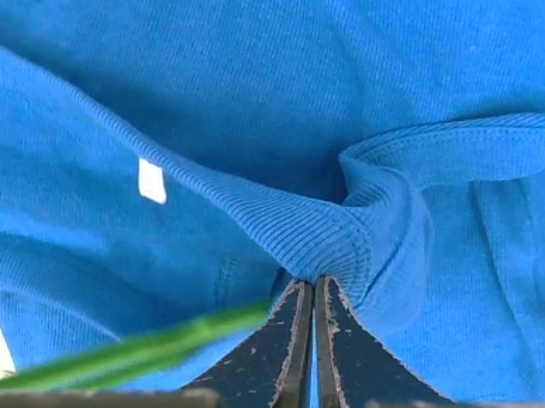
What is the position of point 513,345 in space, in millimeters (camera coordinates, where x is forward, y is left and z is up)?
(234, -107, -63)

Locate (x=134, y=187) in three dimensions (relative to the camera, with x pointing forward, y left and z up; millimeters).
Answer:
(230, 55, 6)

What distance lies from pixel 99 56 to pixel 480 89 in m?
0.15

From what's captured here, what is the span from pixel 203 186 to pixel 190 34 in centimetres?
7.1

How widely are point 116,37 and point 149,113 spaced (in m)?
0.03

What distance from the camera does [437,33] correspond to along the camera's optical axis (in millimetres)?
193

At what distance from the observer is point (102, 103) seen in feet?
0.74

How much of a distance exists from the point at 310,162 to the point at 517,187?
3.37 inches

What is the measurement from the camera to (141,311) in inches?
9.65

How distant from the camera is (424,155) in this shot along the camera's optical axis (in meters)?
0.21

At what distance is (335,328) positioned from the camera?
103 millimetres

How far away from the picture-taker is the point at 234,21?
214 mm

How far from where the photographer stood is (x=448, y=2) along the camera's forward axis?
0.617 ft

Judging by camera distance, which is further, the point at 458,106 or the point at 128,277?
the point at 128,277

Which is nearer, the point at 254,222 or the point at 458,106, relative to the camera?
the point at 254,222

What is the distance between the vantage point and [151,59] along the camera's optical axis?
0.727 feet

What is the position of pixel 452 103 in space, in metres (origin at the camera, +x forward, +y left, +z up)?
(0.200, -0.067, 0.037)

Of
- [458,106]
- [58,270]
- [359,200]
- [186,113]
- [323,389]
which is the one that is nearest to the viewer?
[323,389]

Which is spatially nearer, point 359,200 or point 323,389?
point 323,389

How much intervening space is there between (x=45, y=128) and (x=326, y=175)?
0.11 meters

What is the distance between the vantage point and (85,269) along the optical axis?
0.25 m

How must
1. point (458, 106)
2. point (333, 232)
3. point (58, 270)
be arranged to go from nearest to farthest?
point (333, 232), point (458, 106), point (58, 270)
